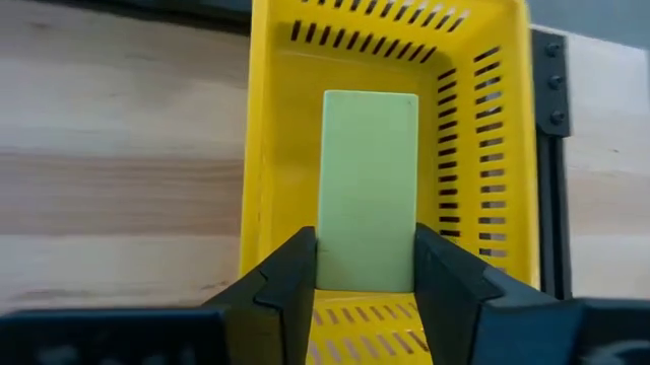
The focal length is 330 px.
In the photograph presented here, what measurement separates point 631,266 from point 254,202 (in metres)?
0.269

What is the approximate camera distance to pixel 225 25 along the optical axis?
157 mm

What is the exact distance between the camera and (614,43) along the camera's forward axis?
24.5 centimetres

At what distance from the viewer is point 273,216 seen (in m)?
0.156

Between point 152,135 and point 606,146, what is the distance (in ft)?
0.947

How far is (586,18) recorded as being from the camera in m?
0.238

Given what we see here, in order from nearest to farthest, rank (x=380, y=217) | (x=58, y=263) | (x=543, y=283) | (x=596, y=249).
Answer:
(x=380, y=217)
(x=58, y=263)
(x=543, y=283)
(x=596, y=249)

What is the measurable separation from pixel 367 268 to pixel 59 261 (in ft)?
0.427

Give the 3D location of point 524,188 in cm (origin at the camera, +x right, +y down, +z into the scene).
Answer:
(7.9, 0.2, 13.4)

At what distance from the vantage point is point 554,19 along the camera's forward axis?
228 millimetres

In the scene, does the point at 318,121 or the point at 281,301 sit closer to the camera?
the point at 281,301

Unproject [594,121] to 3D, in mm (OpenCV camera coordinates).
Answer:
(186, -44, 229)

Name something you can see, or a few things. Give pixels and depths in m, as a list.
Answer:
- light green bar (368, 183): 0.101 m
- yellow tray (477, 121): 0.157 m

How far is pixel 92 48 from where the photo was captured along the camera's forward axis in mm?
143

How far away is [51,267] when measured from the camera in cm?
13.5

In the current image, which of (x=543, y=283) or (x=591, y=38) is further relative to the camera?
(x=591, y=38)

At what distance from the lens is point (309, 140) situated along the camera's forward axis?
0.164m

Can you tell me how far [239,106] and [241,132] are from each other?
1.3 cm
